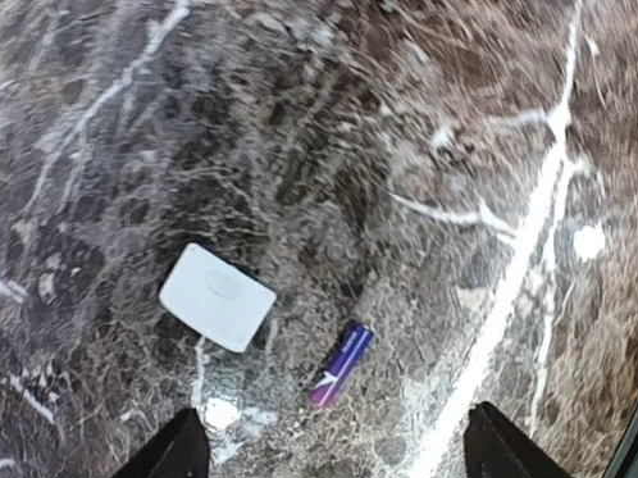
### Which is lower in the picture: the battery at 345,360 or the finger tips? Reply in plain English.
The finger tips are lower in the picture.

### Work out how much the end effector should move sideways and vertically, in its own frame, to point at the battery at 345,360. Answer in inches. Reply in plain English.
In the end effector's frame, pointing the fingers straight at the battery at 345,360 calls for a shift of 0.2 in right and 2.3 in down.

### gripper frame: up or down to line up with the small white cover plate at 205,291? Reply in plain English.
For pointing at the small white cover plate at 205,291, the required vertical shift in the gripper's own frame is down.

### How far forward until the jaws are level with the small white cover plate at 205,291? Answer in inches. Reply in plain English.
The approach-axis offset between the TCP and the small white cover plate at 205,291 is 3.9 in.

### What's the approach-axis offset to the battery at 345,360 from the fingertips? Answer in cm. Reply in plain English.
Projected onto the approach axis, the distance from the fingertips to the battery at 345,360 comes to 8.2 cm.

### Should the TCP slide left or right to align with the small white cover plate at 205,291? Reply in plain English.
Relative to the gripper, the small white cover plate at 205,291 is on the left.

